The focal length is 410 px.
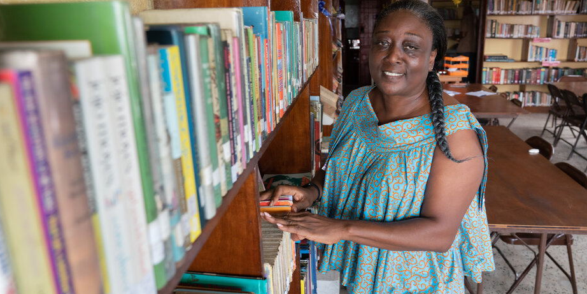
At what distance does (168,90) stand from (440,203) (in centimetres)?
97

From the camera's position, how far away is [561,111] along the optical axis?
567 cm

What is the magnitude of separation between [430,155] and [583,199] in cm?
146

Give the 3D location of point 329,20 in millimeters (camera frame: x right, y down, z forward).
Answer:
(280, -982, 3163)

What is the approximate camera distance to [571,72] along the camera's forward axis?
763cm

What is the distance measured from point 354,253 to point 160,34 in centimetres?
115

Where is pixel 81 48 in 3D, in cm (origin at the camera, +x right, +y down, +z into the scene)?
(-17, -8, 34)

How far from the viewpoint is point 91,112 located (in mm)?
324

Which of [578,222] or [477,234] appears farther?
[578,222]

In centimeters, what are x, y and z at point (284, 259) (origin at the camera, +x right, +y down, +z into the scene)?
(-3, 34, 123)

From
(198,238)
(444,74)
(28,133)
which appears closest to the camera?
(28,133)

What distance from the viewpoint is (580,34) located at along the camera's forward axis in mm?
7525

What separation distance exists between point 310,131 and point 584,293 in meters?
2.26

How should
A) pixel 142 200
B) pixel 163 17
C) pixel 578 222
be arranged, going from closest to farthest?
pixel 142 200, pixel 163 17, pixel 578 222

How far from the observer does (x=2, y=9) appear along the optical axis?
1.27 feet

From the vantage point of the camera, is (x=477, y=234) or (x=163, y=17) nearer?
(x=163, y=17)

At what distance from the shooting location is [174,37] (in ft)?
1.56

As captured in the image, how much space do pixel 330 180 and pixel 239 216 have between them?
655 millimetres

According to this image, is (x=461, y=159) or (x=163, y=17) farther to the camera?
(x=461, y=159)

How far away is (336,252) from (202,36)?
1152 millimetres

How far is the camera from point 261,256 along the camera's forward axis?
926 millimetres

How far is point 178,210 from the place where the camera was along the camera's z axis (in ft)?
1.60

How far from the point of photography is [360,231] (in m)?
1.17
